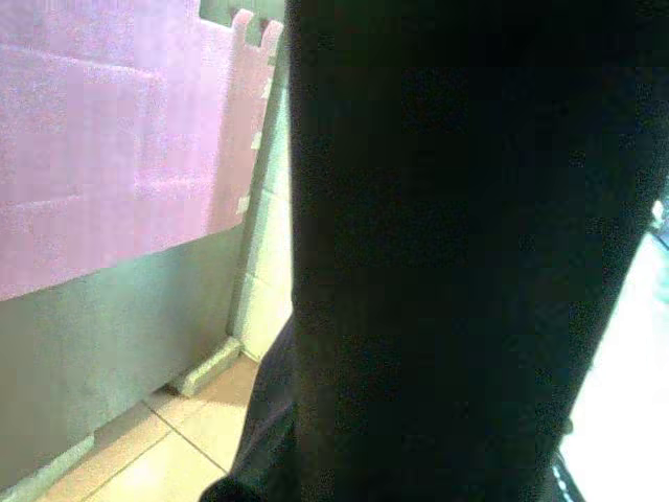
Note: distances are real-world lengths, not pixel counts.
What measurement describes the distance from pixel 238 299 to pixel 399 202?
1137 millimetres

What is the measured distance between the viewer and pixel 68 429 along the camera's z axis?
2.425ft

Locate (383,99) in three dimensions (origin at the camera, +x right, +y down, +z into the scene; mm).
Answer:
(7, -20, 58)

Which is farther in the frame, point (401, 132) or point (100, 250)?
point (100, 250)

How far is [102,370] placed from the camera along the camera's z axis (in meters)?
0.743

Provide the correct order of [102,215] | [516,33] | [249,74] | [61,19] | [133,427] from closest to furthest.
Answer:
[516,33] → [61,19] → [102,215] → [249,74] → [133,427]

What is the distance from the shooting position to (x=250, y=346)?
3.897ft

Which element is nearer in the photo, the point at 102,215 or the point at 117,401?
the point at 102,215

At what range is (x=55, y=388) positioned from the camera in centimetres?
66.8

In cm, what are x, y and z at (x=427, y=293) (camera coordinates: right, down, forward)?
(1.4, 0.7, 6.3)

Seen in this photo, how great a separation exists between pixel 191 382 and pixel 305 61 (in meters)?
1.069

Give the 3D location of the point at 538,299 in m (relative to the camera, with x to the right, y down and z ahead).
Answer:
(0.030, 0.008, 0.062)

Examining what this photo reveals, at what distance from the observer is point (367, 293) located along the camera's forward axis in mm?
65

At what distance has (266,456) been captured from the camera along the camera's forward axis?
0.251 feet

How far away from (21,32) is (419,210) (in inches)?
20.82

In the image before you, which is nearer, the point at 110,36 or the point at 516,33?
the point at 516,33

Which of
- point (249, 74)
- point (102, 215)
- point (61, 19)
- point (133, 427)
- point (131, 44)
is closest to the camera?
point (61, 19)

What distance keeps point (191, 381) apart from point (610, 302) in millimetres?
1069

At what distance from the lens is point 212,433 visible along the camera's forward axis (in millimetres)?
970

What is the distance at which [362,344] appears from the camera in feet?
0.221

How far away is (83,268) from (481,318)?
2.164 feet

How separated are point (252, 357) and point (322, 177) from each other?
120.0 cm

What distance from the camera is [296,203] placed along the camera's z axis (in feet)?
0.215
